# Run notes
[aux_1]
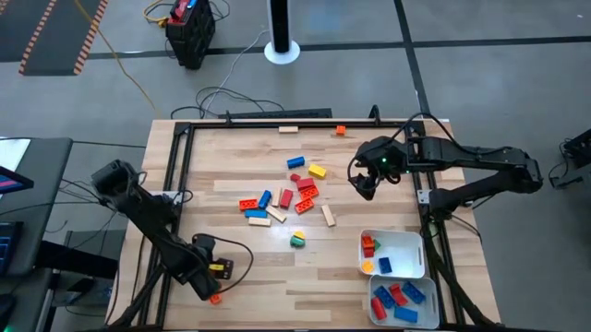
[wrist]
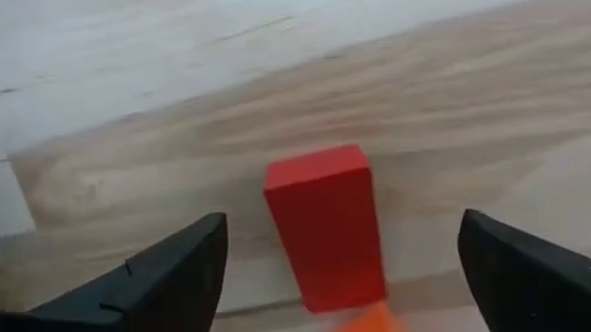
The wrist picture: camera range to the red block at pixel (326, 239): 13 cm
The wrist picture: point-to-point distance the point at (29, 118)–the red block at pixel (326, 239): 11 cm
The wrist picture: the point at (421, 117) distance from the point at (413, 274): 6 cm
